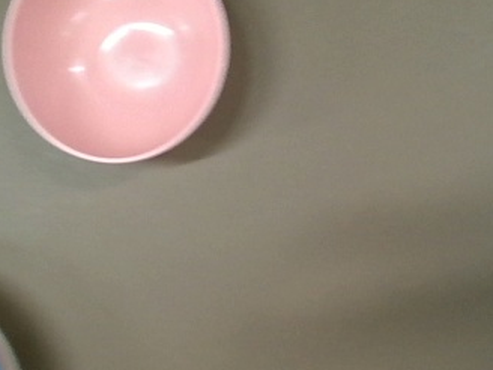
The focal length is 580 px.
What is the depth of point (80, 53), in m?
0.38
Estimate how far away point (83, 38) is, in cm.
37.8
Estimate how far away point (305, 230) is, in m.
0.39
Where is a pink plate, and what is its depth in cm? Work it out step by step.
Pixel: (116, 27)
Endpoints: (3, 46), (227, 46)
Size in pixels = 227 - 3 = 224 px
Physical size ≈ 13.7 cm
Distance = focal length × physical size / size in pixels = 580 × 13.7 / 224 = 35.5 cm
